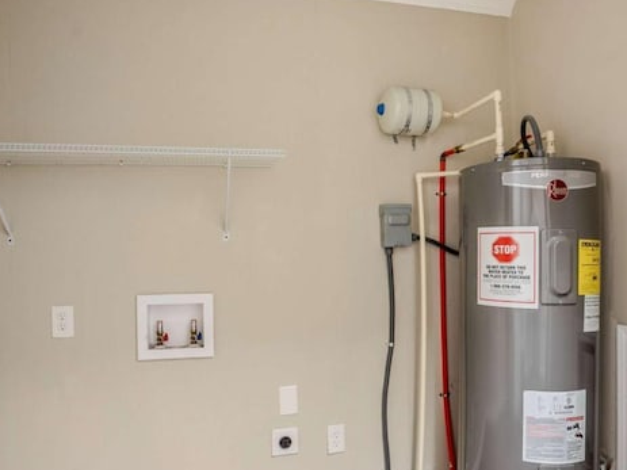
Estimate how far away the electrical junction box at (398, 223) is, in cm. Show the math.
Edge pixels: (395, 203), (395, 248)
True span ≈ 20.1 cm
Span in the image = 248 - 203 = 45 px
Focal length ≈ 420 px
Depth = focal length × true span / span in the image = 420 × 20.1 / 45 = 187.6 cm
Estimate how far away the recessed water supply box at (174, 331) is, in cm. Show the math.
Edge pixels: (136, 326), (214, 326)
True span ≈ 32.4 cm
Span in the image = 214 - 136 = 78 px
Depth = focal length × true span / span in the image = 420 × 32.4 / 78 = 174.5 cm
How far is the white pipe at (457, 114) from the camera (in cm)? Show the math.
Edge pixels: (497, 89), (497, 157)
True span ≈ 27.9 cm
Span in the image = 157 - 89 = 68 px
Depth = focal length × true span / span in the image = 420 × 27.9 / 68 = 172.3 cm
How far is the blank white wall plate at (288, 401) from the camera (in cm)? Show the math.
Edge pixels: (287, 385), (288, 415)
True span ≈ 13.1 cm
Span in the image = √((288 - 287)² + (415 - 385)²) = 30 px
Depth = focal length × true span / span in the image = 420 × 13.1 / 30 = 183.4 cm
